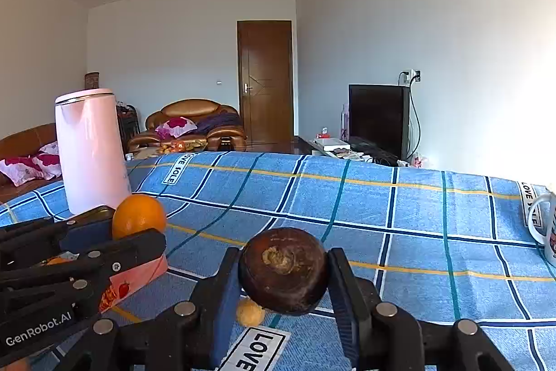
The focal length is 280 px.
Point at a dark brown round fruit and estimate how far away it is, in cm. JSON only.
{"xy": [284, 270], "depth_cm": 10.8}
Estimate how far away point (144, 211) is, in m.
0.154
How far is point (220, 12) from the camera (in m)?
3.775
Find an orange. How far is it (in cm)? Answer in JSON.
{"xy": [139, 216], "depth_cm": 15.1}
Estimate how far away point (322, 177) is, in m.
0.426
